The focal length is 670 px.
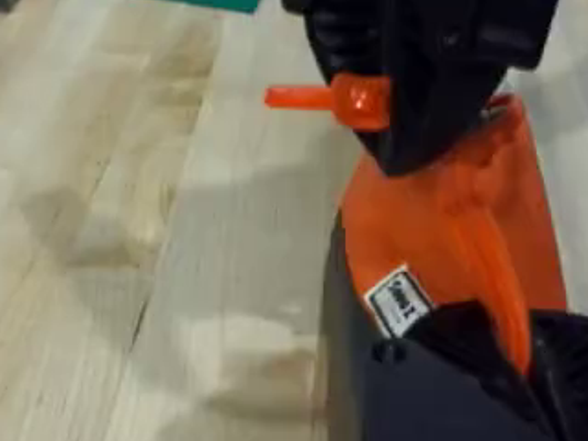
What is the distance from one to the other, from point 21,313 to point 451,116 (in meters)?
0.234

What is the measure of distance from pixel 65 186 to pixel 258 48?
6.77 inches

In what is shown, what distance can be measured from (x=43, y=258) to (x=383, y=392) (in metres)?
0.261

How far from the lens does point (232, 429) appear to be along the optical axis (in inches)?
11.67

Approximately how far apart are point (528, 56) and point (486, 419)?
0.328ft

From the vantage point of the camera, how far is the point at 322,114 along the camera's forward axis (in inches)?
17.29

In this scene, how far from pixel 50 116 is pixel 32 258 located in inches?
4.34

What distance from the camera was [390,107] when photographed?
0.733 ft

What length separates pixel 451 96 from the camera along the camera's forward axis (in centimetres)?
19.8

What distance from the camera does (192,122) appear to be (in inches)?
16.90

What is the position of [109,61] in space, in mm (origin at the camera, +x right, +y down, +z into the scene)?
(-122, -105, 466)

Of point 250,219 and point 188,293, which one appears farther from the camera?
point 250,219

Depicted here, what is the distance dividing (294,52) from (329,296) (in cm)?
21.0

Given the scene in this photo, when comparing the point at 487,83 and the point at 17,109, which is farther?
the point at 17,109

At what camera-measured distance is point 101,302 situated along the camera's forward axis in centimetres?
33.9

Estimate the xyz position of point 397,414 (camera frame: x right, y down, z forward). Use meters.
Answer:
(0.022, 0.040, 0.135)

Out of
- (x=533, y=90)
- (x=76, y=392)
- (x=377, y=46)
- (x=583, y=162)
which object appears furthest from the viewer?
(x=533, y=90)

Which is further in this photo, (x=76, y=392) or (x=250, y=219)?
(x=250, y=219)

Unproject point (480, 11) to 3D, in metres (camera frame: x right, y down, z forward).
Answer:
(0.049, -0.054, 0.174)

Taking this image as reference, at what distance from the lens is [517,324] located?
6.62 inches

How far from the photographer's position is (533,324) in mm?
167

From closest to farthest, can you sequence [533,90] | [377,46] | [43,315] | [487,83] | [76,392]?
[487,83] < [377,46] < [76,392] < [43,315] < [533,90]

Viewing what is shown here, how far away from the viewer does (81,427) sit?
296 mm
